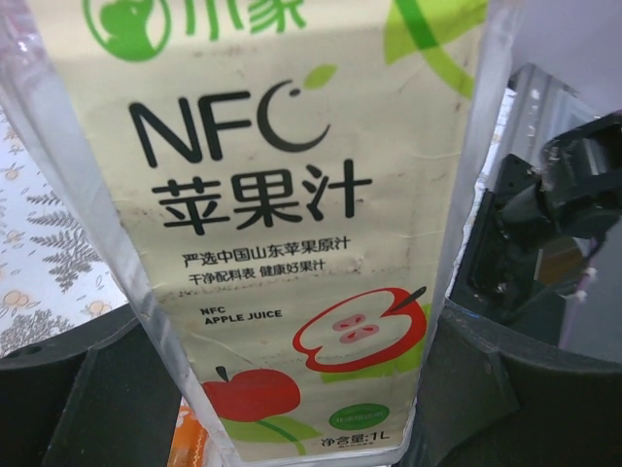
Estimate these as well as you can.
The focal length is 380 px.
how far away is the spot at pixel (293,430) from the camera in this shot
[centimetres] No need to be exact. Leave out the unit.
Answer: 11
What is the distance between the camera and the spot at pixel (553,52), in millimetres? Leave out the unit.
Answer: 540
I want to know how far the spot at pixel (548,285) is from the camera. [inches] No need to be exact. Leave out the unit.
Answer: 16
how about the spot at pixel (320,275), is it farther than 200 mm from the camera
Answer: No.
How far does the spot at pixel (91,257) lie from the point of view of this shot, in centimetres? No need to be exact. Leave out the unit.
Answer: 31
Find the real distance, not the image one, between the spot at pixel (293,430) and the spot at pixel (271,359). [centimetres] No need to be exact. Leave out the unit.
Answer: 4
